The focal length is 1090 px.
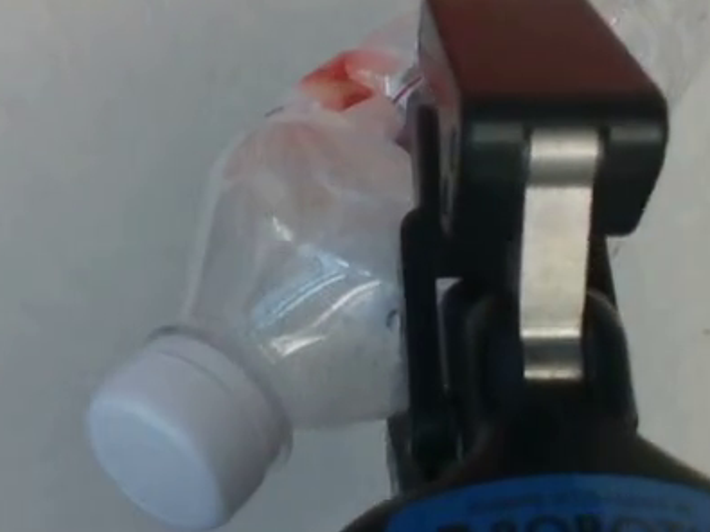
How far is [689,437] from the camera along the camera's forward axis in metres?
0.543

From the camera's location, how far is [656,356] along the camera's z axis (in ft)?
1.699

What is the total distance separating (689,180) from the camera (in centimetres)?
46.8

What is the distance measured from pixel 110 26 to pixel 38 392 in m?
0.211

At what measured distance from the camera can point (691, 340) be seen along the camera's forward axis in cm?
51.2

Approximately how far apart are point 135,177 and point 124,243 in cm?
3.7

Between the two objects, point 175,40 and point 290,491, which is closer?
point 175,40

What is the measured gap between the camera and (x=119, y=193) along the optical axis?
493mm

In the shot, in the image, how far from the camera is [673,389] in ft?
1.731

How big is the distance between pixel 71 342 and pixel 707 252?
1.001ft

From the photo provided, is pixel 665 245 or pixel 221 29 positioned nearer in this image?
pixel 221 29

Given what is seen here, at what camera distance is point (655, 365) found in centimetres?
52.1

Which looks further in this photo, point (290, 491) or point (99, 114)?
point (290, 491)

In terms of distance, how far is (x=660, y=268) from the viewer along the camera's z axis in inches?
19.36

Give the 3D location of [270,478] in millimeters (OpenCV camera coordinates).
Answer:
(-46, 115, 585)

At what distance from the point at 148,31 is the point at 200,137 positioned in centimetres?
5.0

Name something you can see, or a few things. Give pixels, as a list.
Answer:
- bottle [338,317]

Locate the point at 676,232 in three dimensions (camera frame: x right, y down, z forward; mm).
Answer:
(139, -14, 482)
